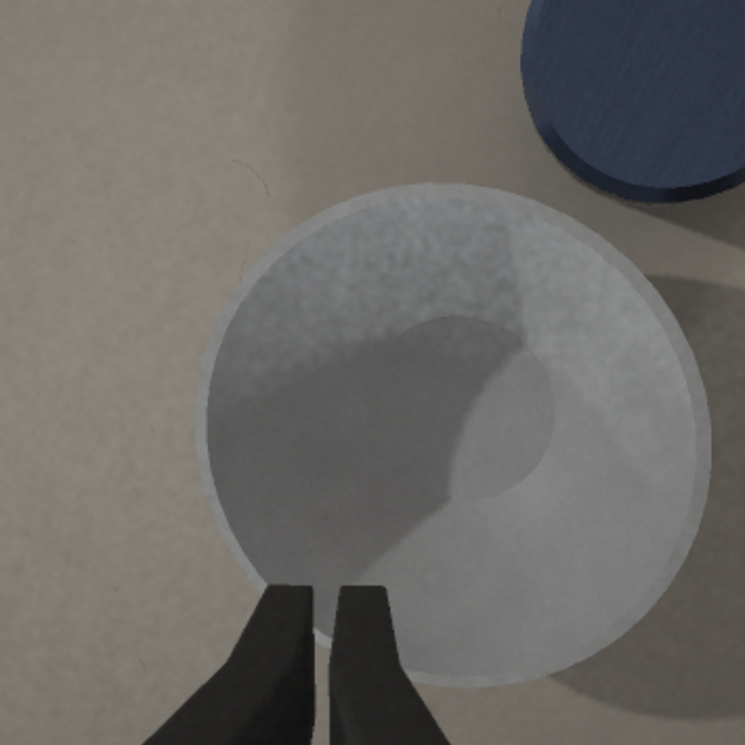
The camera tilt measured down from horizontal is 72 degrees.
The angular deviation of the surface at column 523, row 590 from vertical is 38 degrees.
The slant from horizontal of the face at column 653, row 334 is 69 degrees.
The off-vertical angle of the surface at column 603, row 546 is 36 degrees.
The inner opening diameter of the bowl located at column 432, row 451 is 0.15 meters.
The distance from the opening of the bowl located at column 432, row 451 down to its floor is 0.05 meters.
